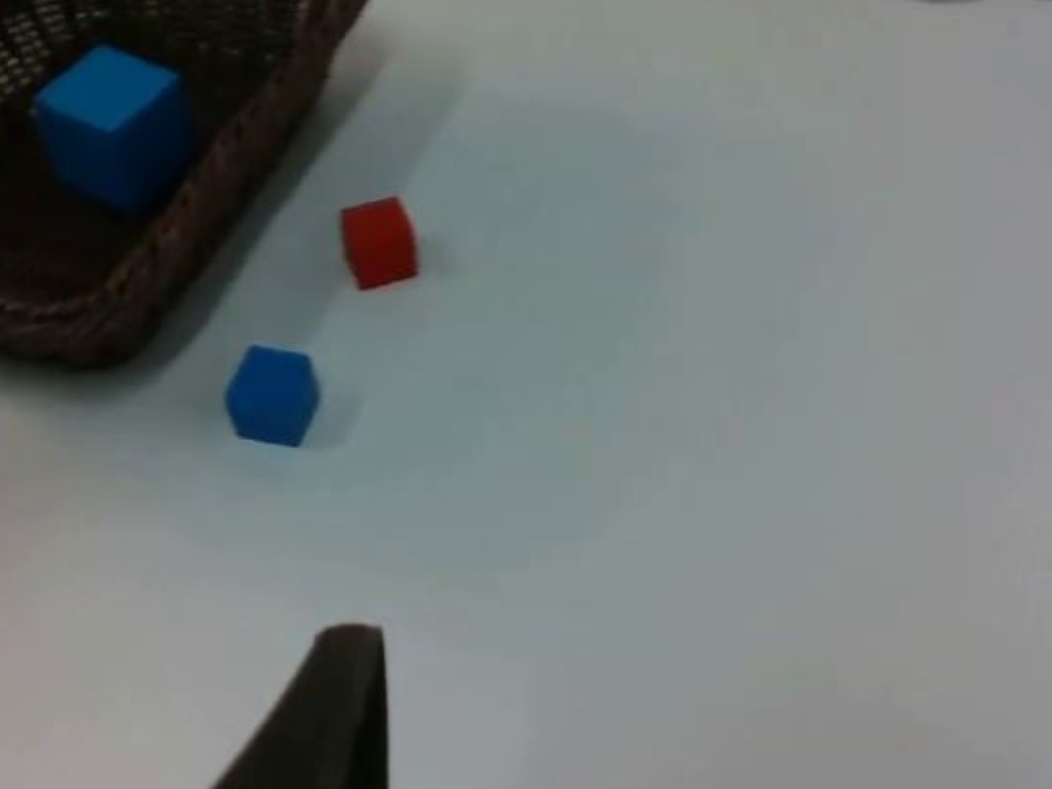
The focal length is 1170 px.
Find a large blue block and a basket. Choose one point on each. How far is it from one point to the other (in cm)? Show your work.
Large blue block: at (112, 125), depth ~ 53.5 cm
Basket: at (237, 144), depth ~ 52.4 cm
Gap in the image plane ~ 5.9 cm
Depth gap = 53.5 - 52.4 = 1.1 cm
Straight-line distance = sqrt(gap in the image plane**2 + depth gap**2) = sqrt(5.9**2 + 1.1**2) = 6.0 cm
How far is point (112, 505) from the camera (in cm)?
47.6
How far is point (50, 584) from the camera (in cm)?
45.3
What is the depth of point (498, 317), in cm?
53.7
